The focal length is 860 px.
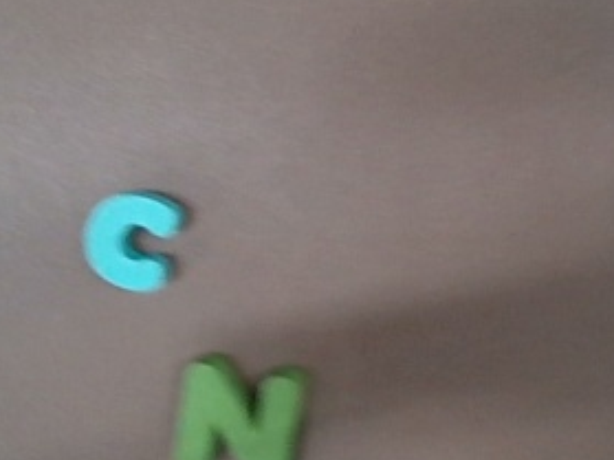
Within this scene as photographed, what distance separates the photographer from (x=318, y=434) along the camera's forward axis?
0.233 m

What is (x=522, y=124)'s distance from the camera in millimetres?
214

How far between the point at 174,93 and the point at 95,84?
0.021m

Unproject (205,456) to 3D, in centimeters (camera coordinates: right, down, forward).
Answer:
(-2.6, 6.0, 22.9)

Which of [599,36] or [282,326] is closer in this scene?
[599,36]

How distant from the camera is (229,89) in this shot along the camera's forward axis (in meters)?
0.221

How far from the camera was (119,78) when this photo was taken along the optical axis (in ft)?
0.733

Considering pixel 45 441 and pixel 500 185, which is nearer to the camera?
pixel 500 185

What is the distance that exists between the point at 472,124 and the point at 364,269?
4.7 cm

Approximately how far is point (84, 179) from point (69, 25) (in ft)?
0.130

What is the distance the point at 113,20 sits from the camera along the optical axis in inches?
8.71

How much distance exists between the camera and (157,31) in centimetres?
22.1

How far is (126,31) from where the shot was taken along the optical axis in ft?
0.726

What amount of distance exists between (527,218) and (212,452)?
10.3 centimetres

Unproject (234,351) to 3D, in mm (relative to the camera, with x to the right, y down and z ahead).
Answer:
(-19, 32, 232)

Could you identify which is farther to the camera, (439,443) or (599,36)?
(439,443)

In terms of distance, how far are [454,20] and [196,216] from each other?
0.084 m

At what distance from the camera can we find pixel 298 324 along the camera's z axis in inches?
9.00

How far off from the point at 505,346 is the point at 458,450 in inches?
1.23

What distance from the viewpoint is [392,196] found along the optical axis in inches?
8.69

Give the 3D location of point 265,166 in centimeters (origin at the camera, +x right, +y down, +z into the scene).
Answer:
(-1.0, -1.7, 22.3)
